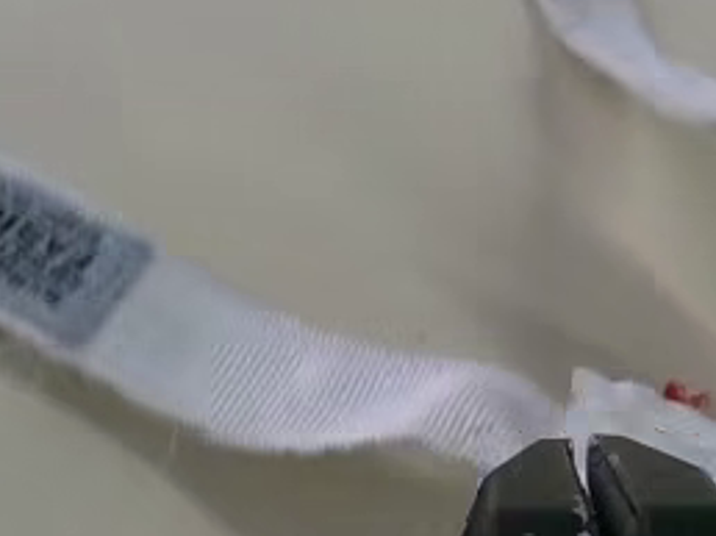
At what distance from the camera does the surface at <170, 304> appear?
Answer: roughly 15.5 cm
The surface at <703, 317> vs the surface at <184, 531>: is the first one farther from the camera? Write 1 for yes and 0 for no.
Answer: 1
which is nearer, the surface at <689, 520> or the surface at <73, 215>
Answer: the surface at <689, 520>
The surface at <498, 501> is less than 14 cm from camera, true? Write 1 for yes and 0 for no.
Answer: 1
10 cm — is the surface at <678, 320> closer than that to the camera? Write 1 for yes and 0 for no.
Answer: 0
Estimate the real-world distance between the surface at <498, 501> and the surface at <689, 520>.
Answer: roughly 1.4 cm
